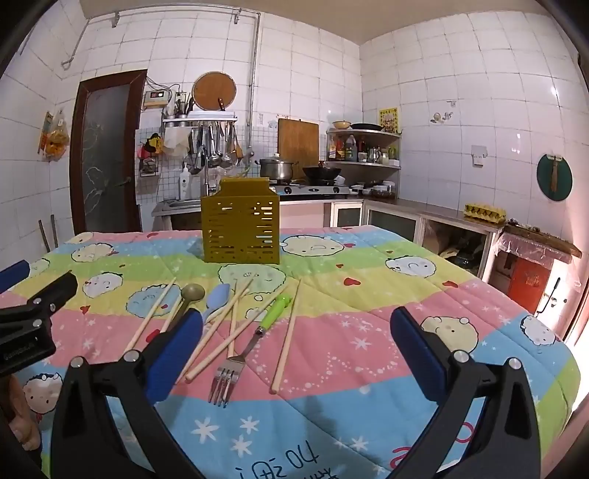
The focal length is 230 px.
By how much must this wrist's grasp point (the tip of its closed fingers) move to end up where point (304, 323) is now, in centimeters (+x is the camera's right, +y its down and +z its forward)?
(1.0, 5.9, 12.5)

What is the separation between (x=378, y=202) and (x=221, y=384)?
1685 millimetres

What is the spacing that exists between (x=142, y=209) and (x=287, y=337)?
5.759 ft

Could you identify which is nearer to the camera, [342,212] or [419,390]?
[419,390]

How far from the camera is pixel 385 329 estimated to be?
236mm

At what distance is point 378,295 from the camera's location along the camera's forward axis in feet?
1.007

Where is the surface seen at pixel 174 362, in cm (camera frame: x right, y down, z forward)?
(-4.8, 4.7, 7.1)

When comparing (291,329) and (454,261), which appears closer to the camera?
(291,329)

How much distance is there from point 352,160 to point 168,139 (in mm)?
1646

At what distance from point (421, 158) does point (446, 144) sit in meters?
0.300

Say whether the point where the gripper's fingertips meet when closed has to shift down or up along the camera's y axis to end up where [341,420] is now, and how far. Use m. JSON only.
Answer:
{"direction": "down", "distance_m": 0.099}

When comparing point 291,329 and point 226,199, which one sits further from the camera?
point 226,199

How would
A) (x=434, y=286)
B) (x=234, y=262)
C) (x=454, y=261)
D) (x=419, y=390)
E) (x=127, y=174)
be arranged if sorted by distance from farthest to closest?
1. (x=127, y=174)
2. (x=454, y=261)
3. (x=234, y=262)
4. (x=434, y=286)
5. (x=419, y=390)

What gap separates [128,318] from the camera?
0.225m

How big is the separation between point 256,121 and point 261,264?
1.713m

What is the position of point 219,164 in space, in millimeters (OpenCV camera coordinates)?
(-582, -597, 1615)

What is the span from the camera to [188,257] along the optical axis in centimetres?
44.2

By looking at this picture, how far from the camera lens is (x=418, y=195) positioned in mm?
1888

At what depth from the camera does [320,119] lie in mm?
2026

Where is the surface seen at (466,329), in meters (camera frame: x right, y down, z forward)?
(0.210, 0.107, 0.204)

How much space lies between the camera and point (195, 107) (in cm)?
144.3

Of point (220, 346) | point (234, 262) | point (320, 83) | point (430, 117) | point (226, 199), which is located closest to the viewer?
point (220, 346)

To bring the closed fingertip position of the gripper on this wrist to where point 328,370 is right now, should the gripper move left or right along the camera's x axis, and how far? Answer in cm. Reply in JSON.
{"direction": "right", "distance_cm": 2.9}

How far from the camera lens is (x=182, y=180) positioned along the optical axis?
5.002 ft

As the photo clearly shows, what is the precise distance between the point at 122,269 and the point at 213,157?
1.403 meters

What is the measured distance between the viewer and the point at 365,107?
7.250 feet

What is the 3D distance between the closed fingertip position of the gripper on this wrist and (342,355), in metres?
0.114
